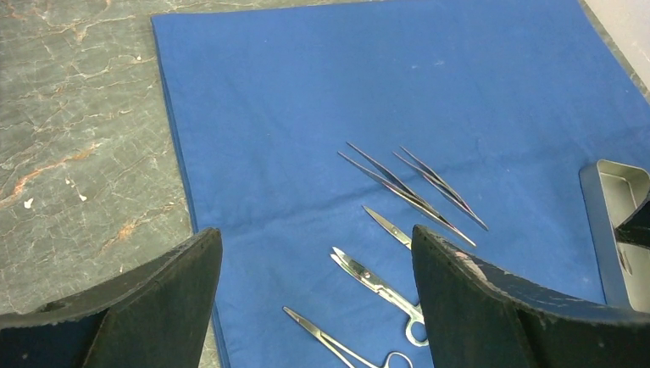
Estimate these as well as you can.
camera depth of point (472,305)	3.5 in
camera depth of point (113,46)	17.3 in
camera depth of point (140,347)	3.1 in
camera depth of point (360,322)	14.4 in
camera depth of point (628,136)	22.1 in
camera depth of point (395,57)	20.7 in
